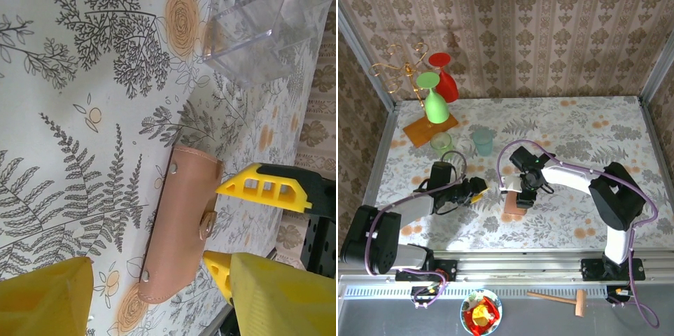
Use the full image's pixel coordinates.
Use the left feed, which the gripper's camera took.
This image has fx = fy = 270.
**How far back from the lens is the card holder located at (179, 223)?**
Estimated at 18.0 centimetres.

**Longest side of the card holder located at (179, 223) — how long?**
Maybe 10.7 centimetres.

